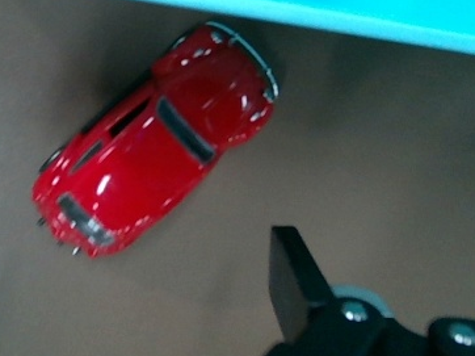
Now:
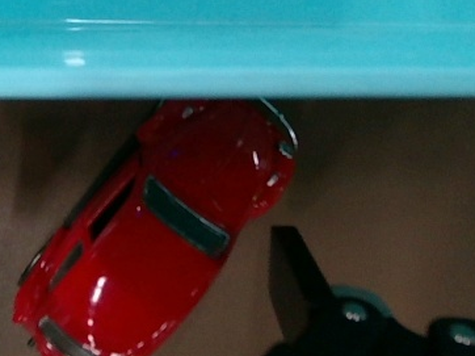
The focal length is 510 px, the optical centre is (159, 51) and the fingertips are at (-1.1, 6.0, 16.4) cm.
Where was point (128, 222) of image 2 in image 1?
[140, 129]
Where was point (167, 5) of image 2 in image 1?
out of view
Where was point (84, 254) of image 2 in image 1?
[102, 149]
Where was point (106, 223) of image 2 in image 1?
[123, 128]
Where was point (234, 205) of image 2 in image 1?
[222, 131]
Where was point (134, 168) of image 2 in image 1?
[150, 90]
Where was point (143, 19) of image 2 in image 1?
out of view
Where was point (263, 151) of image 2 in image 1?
[250, 95]
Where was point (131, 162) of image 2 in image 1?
[147, 86]
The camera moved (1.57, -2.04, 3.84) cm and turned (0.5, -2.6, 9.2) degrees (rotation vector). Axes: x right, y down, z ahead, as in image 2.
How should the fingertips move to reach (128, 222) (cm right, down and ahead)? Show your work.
In image 1: (140, 129)
Lens distortion: small
Without the rotation = (140, 129) rotated by (-0.5, 2.6, -9.2) degrees = (176, 134)
Shift in y = 134 - 222 = -88 px
Pixels from centre = 134 - 51 = 83 px
Depth = (focal length × move down - pixels from centre × move ahead) / shift = (510 × (-2.04) - 83 × 3.84) / (-88) = (-1040.4 - 318.72) / (-88) = -1359.12 / (-88) = 15.4 cm
Right of the camera = (x - centre x) × depth / focal length = (128 - 159) × 15.4 / 510 = -0.9 cm
Down from the camera = (y - centre y) × depth / focal length = (222 - 51) × 15.4 / 510 = 5.2 cm
Offset = (right, down, depth) - fingertips = (-0.9, 5.2, 15.4) - (-1.1, 6.0, 16.4) = (0.2, -0.8, -1.0) cm
Between the fingers? yes
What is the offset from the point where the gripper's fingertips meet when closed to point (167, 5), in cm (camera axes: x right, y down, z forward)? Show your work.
In image 1: out of view, so can't triangulate
Depth by eye ≈ 17.3 cm
Right of the camera = (x - centre x) × depth / focal length = (167 - 159) × 17.3 / 510 = 0.3 cm
Down from the camera = (y - centre y) × depth / focal length = (5 - 51) × 17.3 / 510 = -1.6 cm
Offset = (right, down, depth) - fingertips = (0.3, -1.6, 17.3) - (-1.1, 6.0, 16.4) = (1.4, -7.6, 0.9) cm
Between the fingers? no
